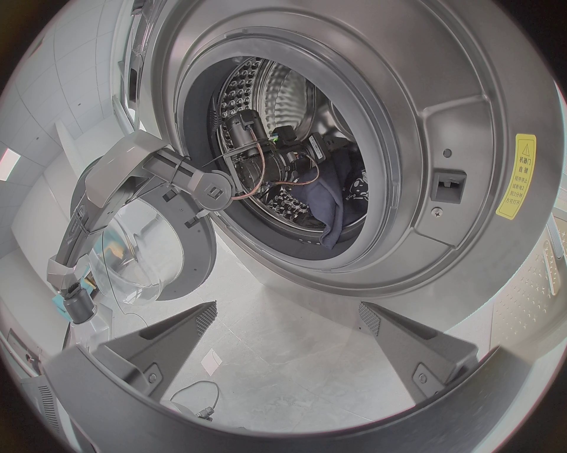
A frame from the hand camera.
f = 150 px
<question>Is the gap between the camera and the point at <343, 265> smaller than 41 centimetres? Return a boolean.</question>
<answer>true</answer>
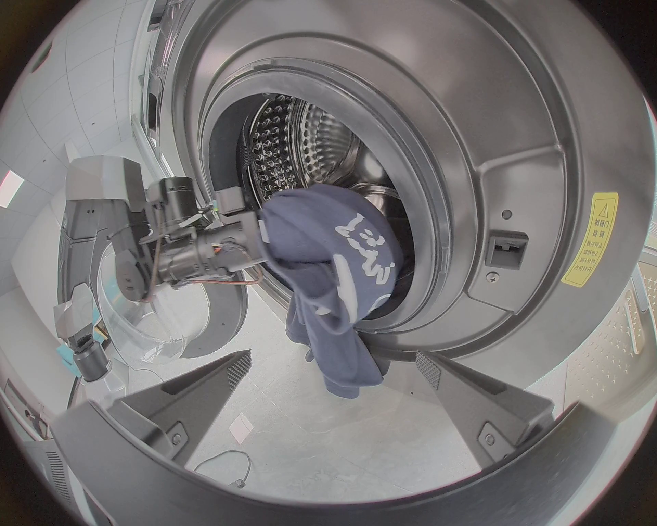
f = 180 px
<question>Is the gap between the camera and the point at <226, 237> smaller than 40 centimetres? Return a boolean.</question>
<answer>true</answer>
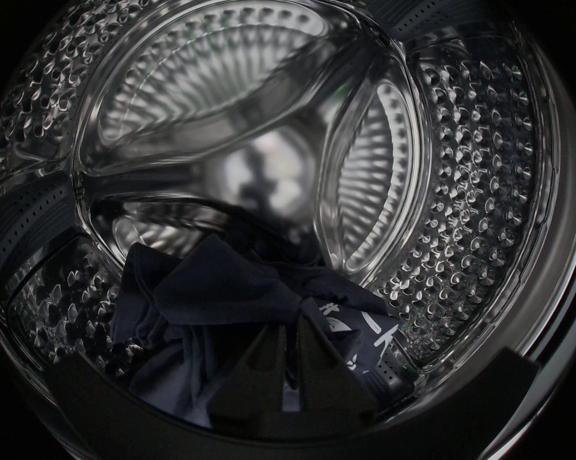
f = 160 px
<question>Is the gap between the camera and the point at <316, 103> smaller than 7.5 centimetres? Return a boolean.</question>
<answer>false</answer>
